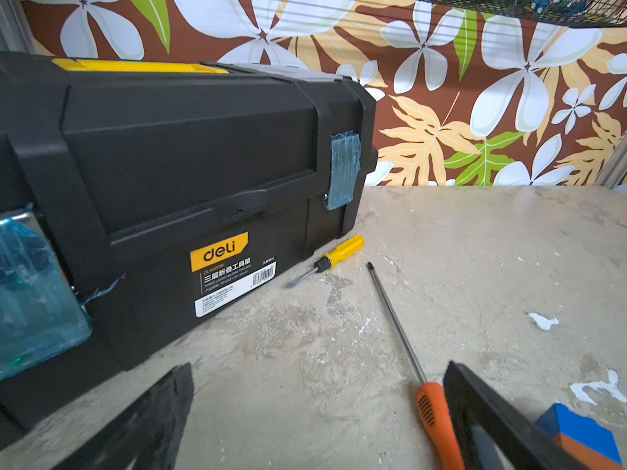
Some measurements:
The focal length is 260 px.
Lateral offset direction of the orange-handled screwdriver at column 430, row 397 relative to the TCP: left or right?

right

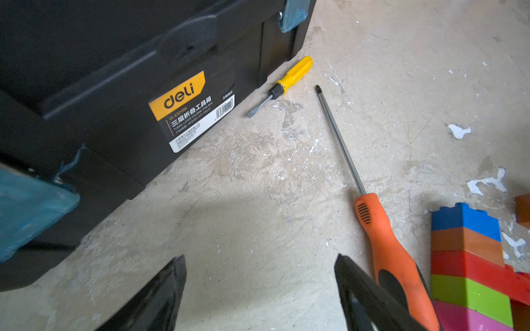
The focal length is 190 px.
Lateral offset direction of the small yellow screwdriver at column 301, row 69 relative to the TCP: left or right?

right

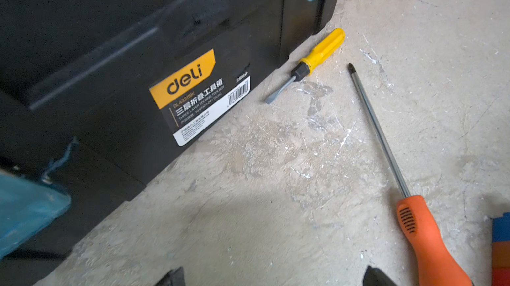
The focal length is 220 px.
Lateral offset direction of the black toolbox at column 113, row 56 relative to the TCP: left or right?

left

